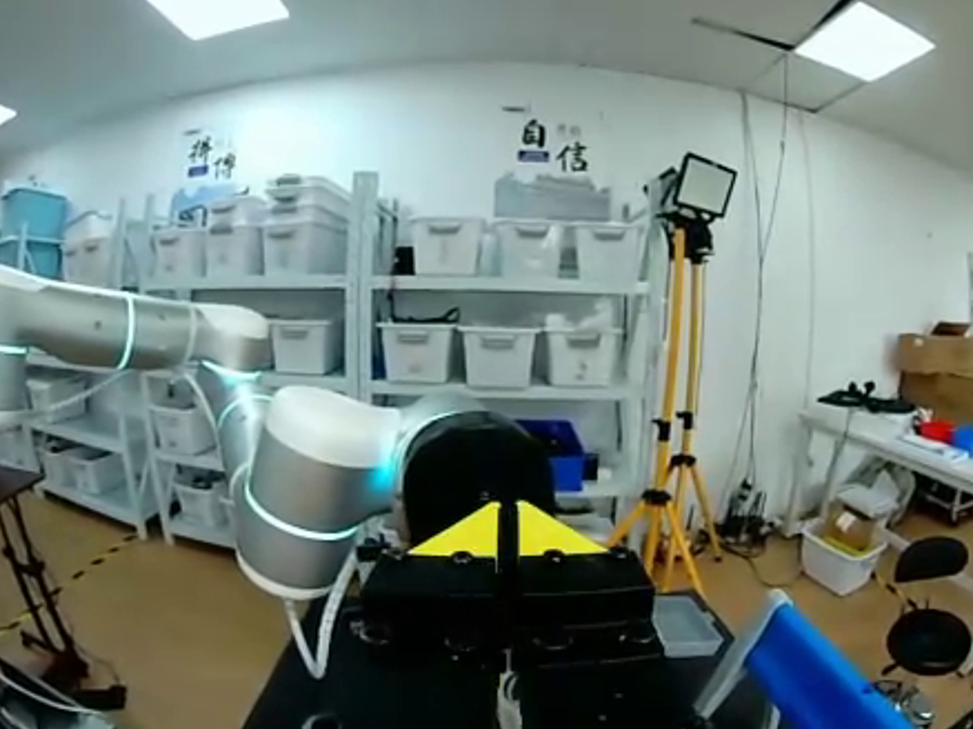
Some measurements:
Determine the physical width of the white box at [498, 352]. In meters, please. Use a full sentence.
The white box at [498, 352] has a width of 0.25 meters.
